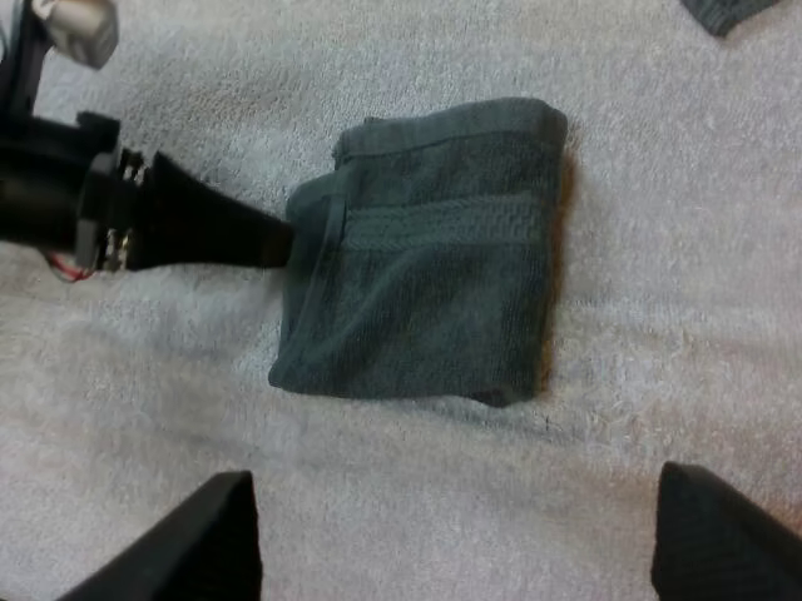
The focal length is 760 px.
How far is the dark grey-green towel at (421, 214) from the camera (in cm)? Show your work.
Actual size ≈ 13.7 cm
Endpoints: (403, 395), (432, 114)
Apparent size = sqrt((432 - 403)^2 + (395 - 114)^2) = 282 px
Depth = focal length * actual size / apparent size = 760 * 13.7 / 282 = 36.9 cm
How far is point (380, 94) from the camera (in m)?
0.438
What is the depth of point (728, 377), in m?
0.353
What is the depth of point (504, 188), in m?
0.344
